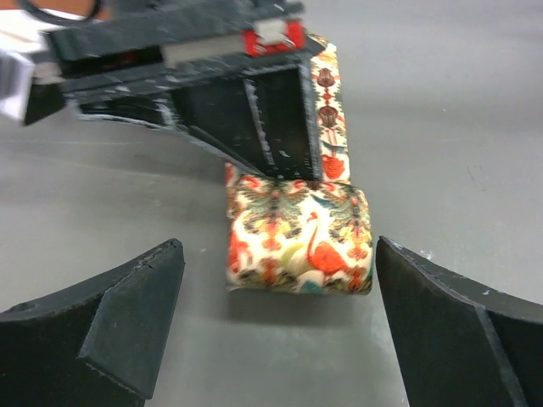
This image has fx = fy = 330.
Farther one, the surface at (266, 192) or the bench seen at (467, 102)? bench seen at (467, 102)
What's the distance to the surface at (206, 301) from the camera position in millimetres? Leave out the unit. 167
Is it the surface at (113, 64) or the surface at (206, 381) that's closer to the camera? surface at (113, 64)
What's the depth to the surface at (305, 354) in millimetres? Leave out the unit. 156
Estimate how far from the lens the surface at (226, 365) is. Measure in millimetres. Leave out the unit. 154
